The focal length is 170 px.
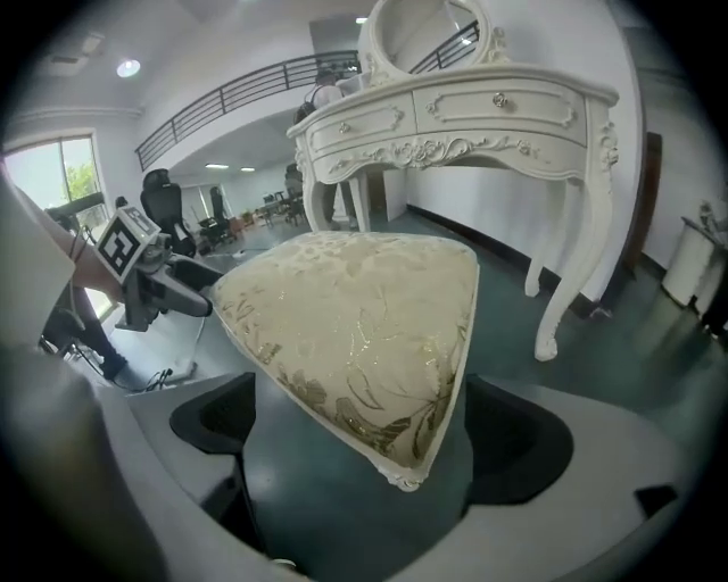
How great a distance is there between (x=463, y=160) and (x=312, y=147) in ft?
1.652

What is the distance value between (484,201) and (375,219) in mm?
1346

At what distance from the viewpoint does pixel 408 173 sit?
189.2 centimetres

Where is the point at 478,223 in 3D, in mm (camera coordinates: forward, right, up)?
(1122, 871, 512)

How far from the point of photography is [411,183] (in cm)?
191.8

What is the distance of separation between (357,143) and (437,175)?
139.3 cm

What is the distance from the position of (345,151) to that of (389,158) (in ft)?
0.499

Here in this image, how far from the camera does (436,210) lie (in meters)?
1.616

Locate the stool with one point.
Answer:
(365,330)

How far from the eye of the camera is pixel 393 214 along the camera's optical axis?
6.590 feet

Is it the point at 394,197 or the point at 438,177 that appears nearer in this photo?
the point at 438,177

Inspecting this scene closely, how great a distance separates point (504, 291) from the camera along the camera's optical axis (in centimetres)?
75.8

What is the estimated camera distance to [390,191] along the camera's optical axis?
6.061ft

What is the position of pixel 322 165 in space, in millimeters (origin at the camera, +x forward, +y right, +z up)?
(522, -150, 446)

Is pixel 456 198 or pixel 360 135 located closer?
pixel 360 135

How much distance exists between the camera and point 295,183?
8.405ft

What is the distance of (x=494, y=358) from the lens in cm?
52.4

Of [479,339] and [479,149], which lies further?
[479,339]
